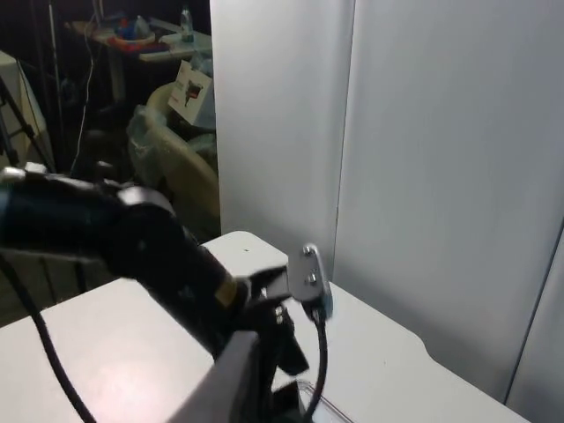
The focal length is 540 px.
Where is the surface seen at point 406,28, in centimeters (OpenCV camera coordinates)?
(18.2, -28.8, 78.4)

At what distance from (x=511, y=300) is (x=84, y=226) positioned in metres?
0.666

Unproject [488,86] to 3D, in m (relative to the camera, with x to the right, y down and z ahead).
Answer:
(0.275, -0.186, 0.719)

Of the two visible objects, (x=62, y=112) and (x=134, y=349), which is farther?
(x=62, y=112)

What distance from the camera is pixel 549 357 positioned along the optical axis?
0.784 metres

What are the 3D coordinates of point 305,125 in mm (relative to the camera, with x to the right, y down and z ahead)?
(46, -193, 1019)

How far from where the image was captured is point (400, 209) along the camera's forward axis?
2.979 ft

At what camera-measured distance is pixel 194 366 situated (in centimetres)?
83.3

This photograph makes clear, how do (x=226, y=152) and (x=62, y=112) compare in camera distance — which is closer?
(x=226, y=152)

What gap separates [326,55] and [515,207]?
0.400m

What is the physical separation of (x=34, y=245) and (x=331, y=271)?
2.693ft

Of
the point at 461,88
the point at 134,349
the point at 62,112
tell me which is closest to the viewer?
the point at 461,88

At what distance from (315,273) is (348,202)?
562 mm

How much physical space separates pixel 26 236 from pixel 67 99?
2908 mm

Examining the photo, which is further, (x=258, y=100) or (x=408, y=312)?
(x=258, y=100)

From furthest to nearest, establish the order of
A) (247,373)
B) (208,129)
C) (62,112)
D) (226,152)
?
1. (62,112)
2. (208,129)
3. (226,152)
4. (247,373)

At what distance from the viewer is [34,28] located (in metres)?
2.377

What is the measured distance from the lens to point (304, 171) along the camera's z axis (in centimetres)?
106.8

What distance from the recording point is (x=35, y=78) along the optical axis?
2.438 metres

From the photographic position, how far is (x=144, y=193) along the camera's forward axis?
366 mm

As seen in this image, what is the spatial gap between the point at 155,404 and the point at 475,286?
0.512m

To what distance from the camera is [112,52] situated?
2.913 metres

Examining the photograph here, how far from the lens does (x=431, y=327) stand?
37.19 inches
